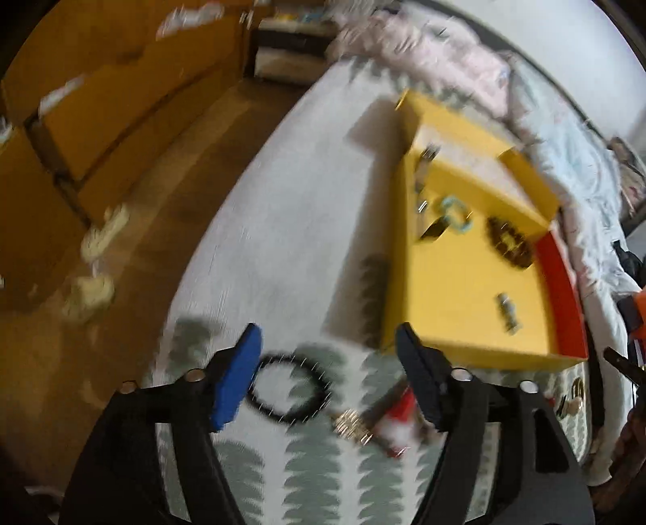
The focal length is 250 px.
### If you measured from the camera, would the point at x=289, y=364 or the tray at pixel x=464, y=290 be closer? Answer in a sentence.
The point at x=289, y=364 is in front.

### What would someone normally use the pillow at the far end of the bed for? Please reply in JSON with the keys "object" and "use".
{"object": "pillow", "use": "resting the head on while sleeping or lying down"}

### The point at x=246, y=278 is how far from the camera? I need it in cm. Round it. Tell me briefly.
24 cm from the camera.

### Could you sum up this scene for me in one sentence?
A dark gripper reaches over a patterned bedspread where a few small accessories lie near an open yellow box holding more of them, with cardboard boxes on the floor to the left.

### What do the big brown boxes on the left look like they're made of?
Cardboard

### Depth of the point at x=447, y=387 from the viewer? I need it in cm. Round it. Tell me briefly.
Estimated at 7 cm.

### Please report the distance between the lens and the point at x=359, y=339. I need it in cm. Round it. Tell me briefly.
Roughly 22 cm.

